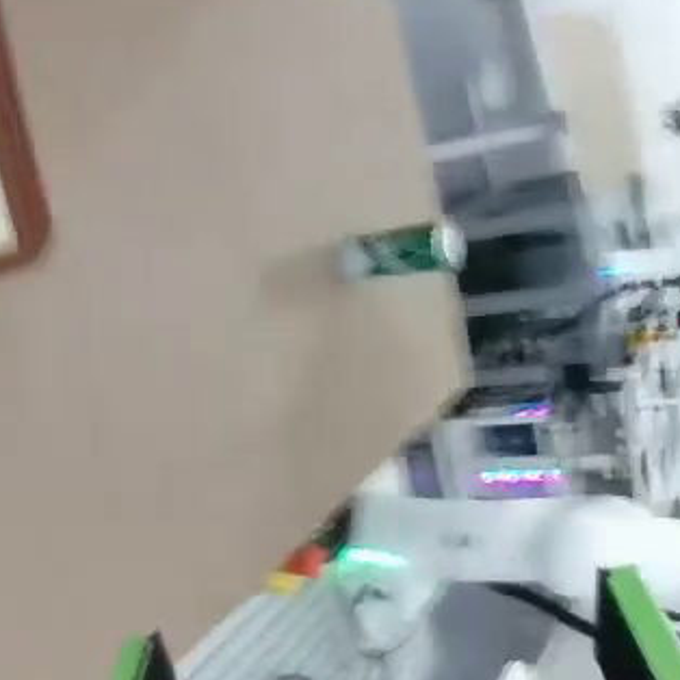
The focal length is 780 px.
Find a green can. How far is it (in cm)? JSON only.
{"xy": [427, 245], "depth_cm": 78.1}
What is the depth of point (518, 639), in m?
3.720
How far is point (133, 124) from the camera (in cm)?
59.8
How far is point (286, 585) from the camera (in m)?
0.906
